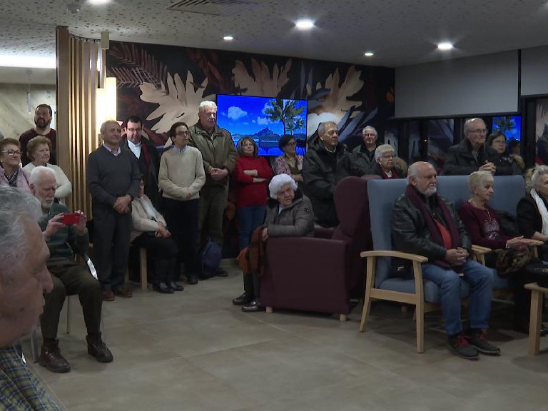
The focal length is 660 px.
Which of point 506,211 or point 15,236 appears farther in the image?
point 506,211

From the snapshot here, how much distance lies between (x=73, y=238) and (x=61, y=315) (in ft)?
4.38

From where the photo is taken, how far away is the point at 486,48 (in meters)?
8.23

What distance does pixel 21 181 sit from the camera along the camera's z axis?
4363 mm

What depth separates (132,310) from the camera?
527 centimetres

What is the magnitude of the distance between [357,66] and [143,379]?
6781mm

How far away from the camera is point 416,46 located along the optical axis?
8.02 metres

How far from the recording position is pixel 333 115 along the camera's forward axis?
9.21m

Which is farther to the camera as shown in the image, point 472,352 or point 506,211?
point 506,211

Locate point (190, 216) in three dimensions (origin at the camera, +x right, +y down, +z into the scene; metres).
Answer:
(-0.80, 0.11, 6.33)

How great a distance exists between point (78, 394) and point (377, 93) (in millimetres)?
7304

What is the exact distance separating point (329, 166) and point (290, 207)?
1.35 metres

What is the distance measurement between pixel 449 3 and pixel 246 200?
275cm

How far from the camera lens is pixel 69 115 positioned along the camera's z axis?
656cm

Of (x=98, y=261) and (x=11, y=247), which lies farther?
(x=98, y=261)

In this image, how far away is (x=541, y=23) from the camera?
22.0 feet

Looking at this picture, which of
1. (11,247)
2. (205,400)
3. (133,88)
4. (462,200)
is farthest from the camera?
(133,88)

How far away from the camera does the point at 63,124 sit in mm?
6564

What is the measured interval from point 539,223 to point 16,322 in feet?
15.2

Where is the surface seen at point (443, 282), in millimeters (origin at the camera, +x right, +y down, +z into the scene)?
(1066, 483, 4190)

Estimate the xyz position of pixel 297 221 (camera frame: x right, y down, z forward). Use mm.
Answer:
(182, 123, 5057)

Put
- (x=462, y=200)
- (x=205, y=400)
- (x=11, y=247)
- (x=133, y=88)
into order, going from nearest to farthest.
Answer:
1. (x=11, y=247)
2. (x=205, y=400)
3. (x=462, y=200)
4. (x=133, y=88)

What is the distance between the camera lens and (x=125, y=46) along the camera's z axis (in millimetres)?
7405
